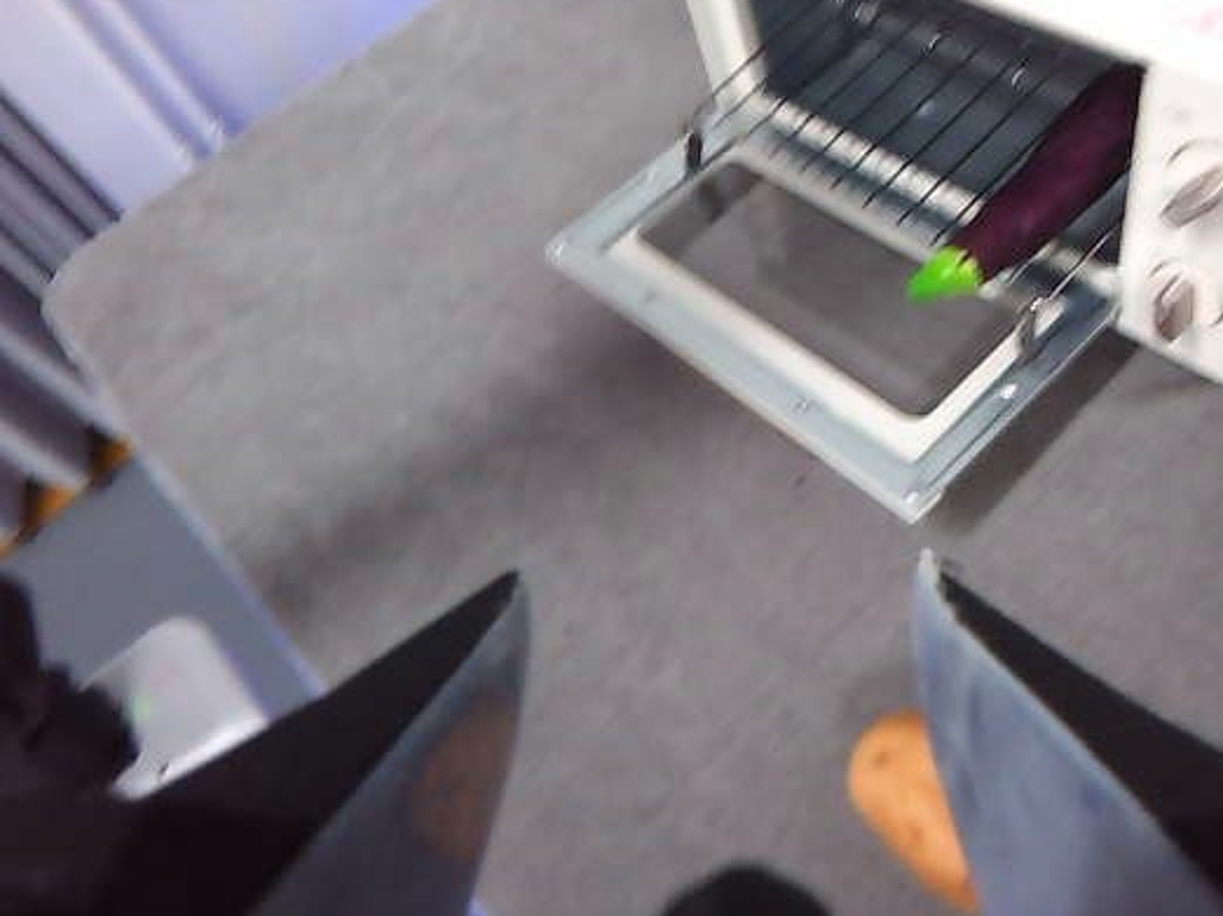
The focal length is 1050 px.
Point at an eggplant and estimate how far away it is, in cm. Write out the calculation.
Location: (1078, 160)
Endpoints: (1015, 174), (1069, 222)
Size in pixels = sqrt((1069 - 1015)**2 + (222 - 174)**2) = 72 px
True size ~ 3.4 cm
Distance from the camera = focal length * true size / size in pixels = 1050 * 3.4 / 72 = 49.6 cm
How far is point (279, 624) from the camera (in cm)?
57.7
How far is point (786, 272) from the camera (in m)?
0.65
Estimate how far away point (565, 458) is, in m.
0.60
